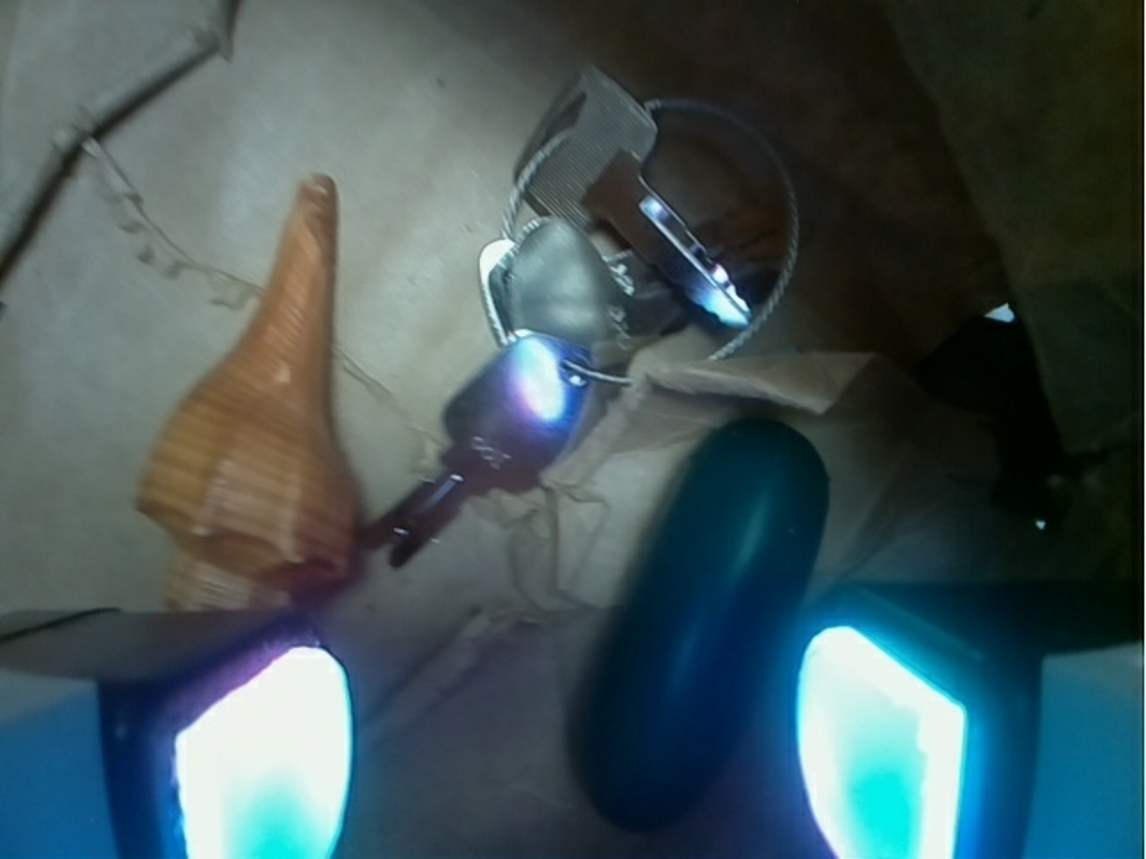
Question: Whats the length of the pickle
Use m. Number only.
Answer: 0.072

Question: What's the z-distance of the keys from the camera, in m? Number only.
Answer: 0.102

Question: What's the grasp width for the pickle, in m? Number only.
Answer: 0.026

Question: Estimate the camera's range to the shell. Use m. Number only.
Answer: 0.081

